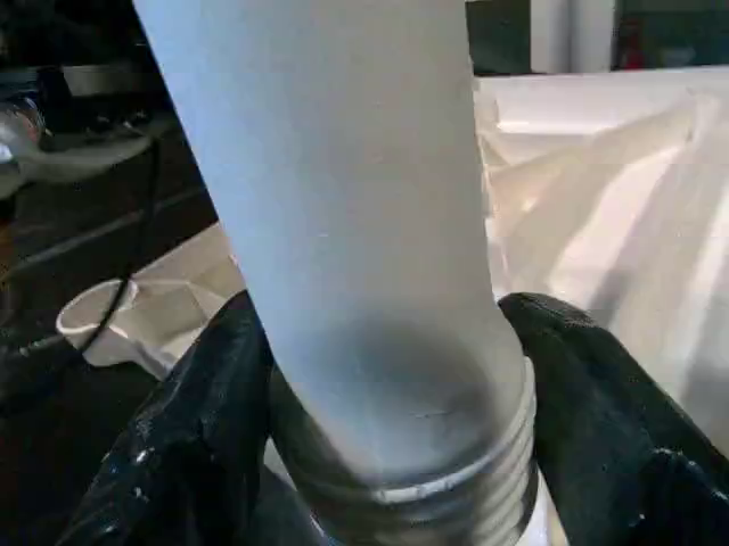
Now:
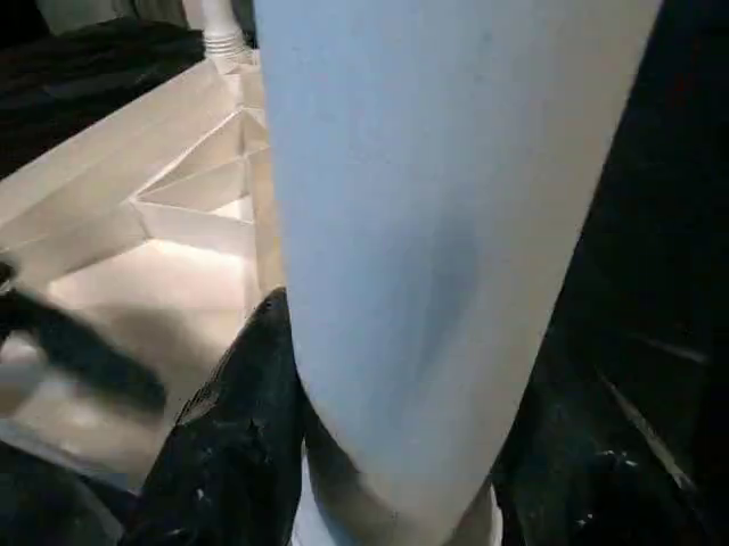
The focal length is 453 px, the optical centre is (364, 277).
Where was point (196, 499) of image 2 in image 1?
on the gripper
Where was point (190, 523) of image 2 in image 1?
on the gripper
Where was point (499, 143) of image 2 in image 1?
out of view
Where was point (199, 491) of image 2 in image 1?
on the gripper
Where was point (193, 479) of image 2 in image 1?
on the gripper
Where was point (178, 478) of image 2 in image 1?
on the gripper
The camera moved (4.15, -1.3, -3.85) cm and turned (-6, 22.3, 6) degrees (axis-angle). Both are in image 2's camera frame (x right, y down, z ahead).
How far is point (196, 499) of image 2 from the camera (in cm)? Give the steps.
In image 1: it moves with the camera, so can't triangulate
Depth by eye: about 4.9 cm
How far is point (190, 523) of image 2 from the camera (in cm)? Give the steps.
In image 1: it moves with the camera, so can't triangulate
Depth by eye: about 4.8 cm
